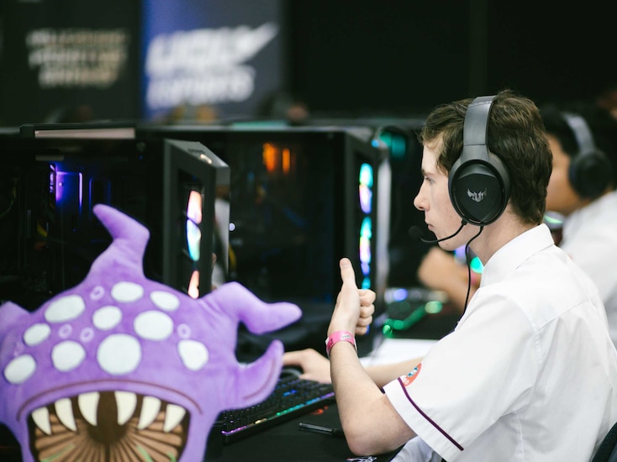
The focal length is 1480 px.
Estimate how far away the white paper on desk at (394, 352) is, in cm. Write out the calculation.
Edges: (360, 359), (430, 349)
Real span ~ 14.4 cm
Span in pixels = sqrt((430 - 360)**2 + (359 - 349)**2) = 71 px
Depth = focal length * real span / span in pixels = 1480 * 14.4 / 71 = 300.2 cm
